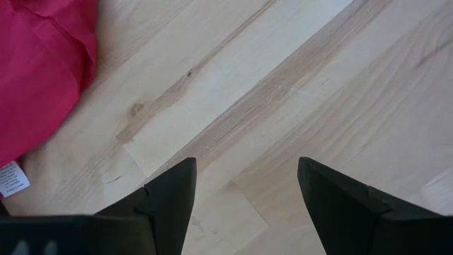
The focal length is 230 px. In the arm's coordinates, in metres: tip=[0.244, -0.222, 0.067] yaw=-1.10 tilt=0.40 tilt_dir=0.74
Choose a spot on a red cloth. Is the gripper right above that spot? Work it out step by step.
Red cloth: at (47, 38)
Where the gripper would land: (252, 156)
Gap right in the image ≈ -0.161 m
Gap up in the image ≈ 0.096 m
Image right, in the arm's axes = (cos(yaw), sin(yaw)) = (cos(-1.10), sin(-1.10)) = (0.454, -0.891)
Image up, in the arm's axes = (-sin(yaw), cos(yaw)) = (0.891, 0.454)
Move = gap right × image right + gap up × image up = -0.161 × (0.454, -0.891) + 0.096 × (0.891, 0.454) = (0.012, 0.187) m
New position = tip + move = (0.244, -0.222) + (0.012, 0.187) = (0.256, -0.035) m
Length of the move = √(0.012² + 0.187²) = 0.187 m
Lined up (within 0.02 m)? 0.187 ≥ 0.02, so no
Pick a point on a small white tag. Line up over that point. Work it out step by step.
Small white tag: at (15, 183)
Where the gripper would land: (252, 156)
Gap right in the image ≈ -0.222 m
Gap up in the image ≈ -0.026 m
Image right, in the arm's axes = (cos(yaw), sin(yaw)) = (cos(-1.10), sin(-1.10)) = (0.454, -0.891)
Image up, in the arm's axes = (-sin(yaw), cos(yaw)) = (0.891, 0.454)
Move = gap right × image right + gap up × image up = -0.222 × (0.454, -0.891) + (-0.026) × (0.891, 0.454) = (-0.124, 0.186) m
New position = tip + move = (0.244, -0.222) + (-0.124, 0.186) = (0.120, -0.036) m
Length of the move = √((-0.124)² + 0.186²) = 0.224 m
Lined up before moving (within 0.02 m)? 0.224 ≥ 0.02, so no
